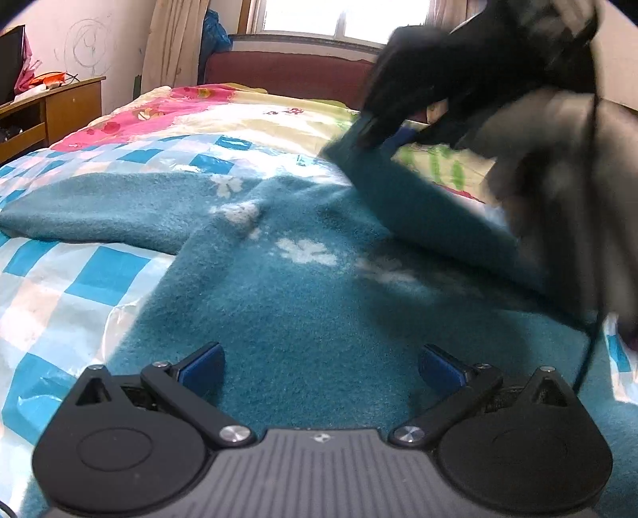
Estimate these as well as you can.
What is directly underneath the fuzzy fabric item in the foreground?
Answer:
A blue and white checked plastic sheet
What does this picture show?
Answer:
A teal fleece garment with white flower-like patterns lies on a bed with a checked cover, with one gripper in the foreground and another dark gripper at the upper right, in a room with a window and a wooden desk.
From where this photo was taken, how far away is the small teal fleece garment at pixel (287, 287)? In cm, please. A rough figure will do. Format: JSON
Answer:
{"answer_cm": 20}
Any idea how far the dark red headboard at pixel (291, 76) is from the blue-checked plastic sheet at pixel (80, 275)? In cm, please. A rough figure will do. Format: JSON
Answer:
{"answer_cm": 199}
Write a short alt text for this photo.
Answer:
A gripper's view of a teal fleece garment being handled on a bed.
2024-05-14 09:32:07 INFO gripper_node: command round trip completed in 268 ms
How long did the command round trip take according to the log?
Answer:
268 ms
